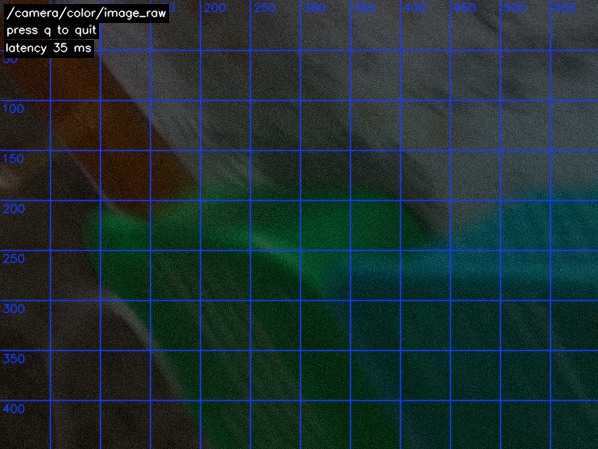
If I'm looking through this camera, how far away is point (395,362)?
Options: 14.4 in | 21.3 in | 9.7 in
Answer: 14.4 in
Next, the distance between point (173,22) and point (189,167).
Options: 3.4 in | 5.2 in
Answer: 5.2 in
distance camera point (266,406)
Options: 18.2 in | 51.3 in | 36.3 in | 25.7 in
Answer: 25.7 in
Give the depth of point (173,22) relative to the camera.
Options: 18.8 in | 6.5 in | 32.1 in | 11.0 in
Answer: 18.8 in
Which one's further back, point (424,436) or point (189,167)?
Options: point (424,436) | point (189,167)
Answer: point (189,167)
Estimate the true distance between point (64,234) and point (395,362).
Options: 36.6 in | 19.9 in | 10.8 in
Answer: 19.9 in
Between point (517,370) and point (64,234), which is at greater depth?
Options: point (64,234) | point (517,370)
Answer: point (64,234)
